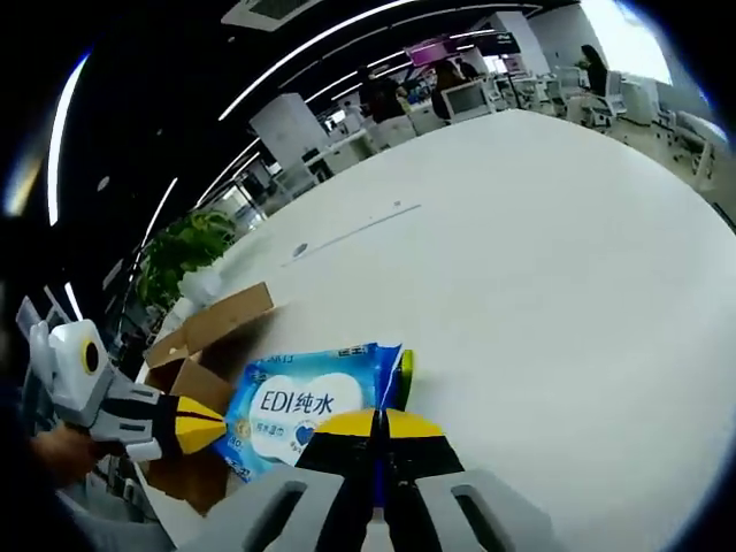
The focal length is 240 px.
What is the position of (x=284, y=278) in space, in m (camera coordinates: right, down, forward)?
(-0.169, -0.031, 0.411)

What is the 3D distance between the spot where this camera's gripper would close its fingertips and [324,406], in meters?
0.053

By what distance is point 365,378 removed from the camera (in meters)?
0.147

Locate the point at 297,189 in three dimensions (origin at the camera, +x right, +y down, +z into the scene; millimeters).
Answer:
(-1110, -1452, 2942)

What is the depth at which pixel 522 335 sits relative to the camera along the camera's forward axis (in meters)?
0.145

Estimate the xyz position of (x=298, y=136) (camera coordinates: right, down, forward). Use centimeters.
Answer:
(-177.0, -350.7, 428.0)

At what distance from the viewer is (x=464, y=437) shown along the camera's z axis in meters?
0.122

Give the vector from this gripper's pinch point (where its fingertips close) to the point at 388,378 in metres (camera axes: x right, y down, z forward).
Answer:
(-0.006, -0.008, 0.007)

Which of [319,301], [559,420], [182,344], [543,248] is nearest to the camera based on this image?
[559,420]

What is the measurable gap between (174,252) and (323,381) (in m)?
0.676

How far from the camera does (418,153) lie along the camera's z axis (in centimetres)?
57.4

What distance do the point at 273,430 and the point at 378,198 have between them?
1.407 feet

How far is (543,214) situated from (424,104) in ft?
10.533

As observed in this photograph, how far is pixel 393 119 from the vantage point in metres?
2.047

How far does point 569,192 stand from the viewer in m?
0.204

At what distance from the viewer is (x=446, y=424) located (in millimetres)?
133

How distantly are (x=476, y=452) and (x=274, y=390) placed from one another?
155 mm

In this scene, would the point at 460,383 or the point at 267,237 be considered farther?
the point at 267,237

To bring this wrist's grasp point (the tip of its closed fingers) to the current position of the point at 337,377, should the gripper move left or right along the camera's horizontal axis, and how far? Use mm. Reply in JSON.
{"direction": "left", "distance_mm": 40}

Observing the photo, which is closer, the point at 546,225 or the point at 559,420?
the point at 559,420

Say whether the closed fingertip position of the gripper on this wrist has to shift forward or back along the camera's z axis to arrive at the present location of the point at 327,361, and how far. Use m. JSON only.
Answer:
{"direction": "forward", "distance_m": 0.044}

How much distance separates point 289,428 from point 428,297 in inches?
6.18

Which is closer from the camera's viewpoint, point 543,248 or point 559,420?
point 559,420

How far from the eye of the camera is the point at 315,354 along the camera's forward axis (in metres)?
0.180

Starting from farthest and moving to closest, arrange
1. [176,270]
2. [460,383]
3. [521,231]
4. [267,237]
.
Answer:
[267,237], [176,270], [521,231], [460,383]

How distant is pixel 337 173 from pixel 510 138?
9.230ft

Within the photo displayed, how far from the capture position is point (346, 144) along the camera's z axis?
2.546 metres
